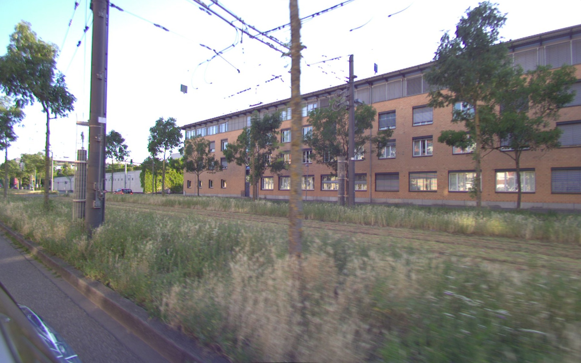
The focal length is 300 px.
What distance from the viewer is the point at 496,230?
935cm

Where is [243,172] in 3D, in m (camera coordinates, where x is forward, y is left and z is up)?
(49.11, 6.89, 1.29)

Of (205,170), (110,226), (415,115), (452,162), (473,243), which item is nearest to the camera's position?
(110,226)

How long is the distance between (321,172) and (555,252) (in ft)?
105

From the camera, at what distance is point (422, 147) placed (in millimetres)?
31363

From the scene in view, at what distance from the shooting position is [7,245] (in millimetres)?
7889

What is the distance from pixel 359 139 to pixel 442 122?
8.17 metres

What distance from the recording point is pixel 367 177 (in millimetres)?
34636

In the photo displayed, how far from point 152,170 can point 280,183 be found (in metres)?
28.0

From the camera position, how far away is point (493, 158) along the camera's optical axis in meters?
26.7

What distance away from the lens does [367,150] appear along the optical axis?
114ft

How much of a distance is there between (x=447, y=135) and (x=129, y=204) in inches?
1210

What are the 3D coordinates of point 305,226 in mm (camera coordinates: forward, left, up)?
(11826, -752, -1752)

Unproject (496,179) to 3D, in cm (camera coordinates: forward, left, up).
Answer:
(2665, -1854, 9)

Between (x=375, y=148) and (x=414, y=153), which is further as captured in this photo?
(x=375, y=148)

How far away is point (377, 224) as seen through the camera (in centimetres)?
1200

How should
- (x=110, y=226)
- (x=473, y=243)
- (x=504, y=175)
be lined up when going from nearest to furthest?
(x=110, y=226), (x=473, y=243), (x=504, y=175)

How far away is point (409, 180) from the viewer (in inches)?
1246

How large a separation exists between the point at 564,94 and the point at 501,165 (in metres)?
9.11

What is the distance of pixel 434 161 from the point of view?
29926 mm

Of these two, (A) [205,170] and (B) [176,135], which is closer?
(B) [176,135]

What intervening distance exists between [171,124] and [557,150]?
3302 cm

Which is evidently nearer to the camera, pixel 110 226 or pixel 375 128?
pixel 110 226
